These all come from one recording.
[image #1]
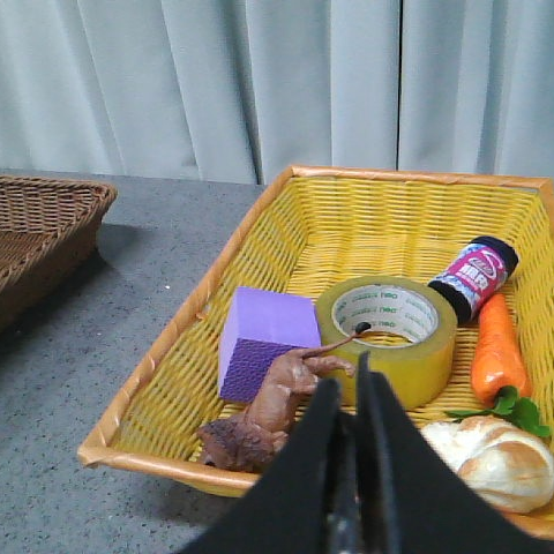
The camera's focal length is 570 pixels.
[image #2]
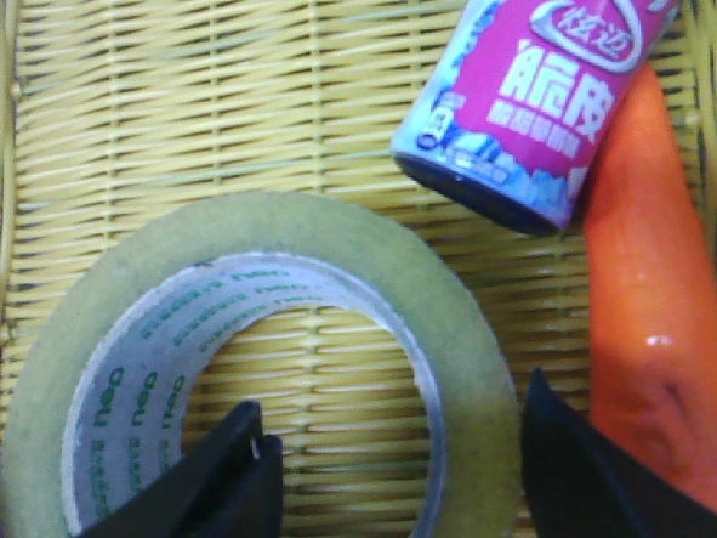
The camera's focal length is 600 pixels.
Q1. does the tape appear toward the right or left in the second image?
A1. left

